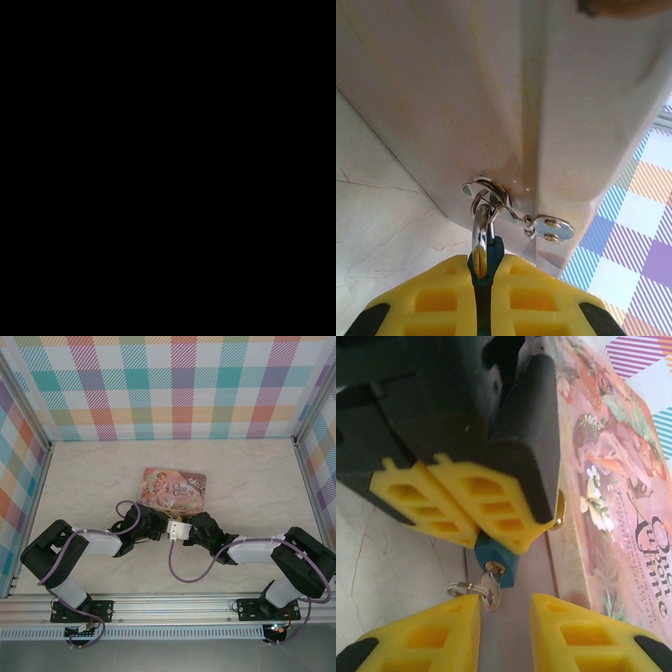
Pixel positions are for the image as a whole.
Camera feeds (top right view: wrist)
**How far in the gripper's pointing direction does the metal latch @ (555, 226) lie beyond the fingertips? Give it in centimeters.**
0.8 centimeters

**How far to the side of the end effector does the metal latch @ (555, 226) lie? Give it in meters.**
Right 0.025 meters

